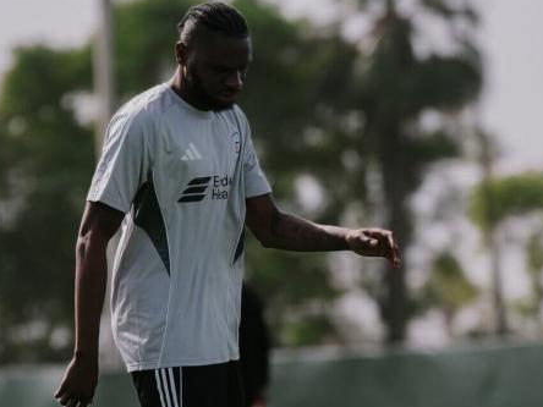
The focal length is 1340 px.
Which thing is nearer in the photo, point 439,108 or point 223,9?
point 223,9

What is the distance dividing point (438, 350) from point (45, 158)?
33202mm

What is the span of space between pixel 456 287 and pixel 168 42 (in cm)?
1986

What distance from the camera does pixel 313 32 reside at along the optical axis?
127 ft

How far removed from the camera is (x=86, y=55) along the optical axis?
46307 mm

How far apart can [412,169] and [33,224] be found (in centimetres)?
1241

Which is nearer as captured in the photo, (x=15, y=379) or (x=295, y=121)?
(x=15, y=379)

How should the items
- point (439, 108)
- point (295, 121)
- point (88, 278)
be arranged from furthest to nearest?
1. point (295, 121)
2. point (439, 108)
3. point (88, 278)

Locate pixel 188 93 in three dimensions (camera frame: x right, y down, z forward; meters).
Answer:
(-0.24, -0.33, 3.97)

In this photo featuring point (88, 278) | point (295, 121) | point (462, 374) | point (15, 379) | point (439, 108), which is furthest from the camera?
point (295, 121)

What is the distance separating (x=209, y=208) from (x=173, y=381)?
1.71 feet

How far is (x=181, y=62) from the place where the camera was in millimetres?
3949

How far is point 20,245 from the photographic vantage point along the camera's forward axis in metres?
43.5

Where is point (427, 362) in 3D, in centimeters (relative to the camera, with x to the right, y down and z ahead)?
(144, 147, 1251)

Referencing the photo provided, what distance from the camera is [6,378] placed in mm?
15393

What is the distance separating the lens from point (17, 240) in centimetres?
4363

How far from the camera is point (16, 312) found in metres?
43.3

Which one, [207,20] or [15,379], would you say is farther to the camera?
[15,379]

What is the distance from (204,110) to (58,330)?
41216 millimetres

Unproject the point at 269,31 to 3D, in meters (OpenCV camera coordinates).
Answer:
(-0.06, -5.67, 44.20)

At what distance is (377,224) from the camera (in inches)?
1620

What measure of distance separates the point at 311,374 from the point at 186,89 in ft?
31.1

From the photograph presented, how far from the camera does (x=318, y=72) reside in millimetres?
37912
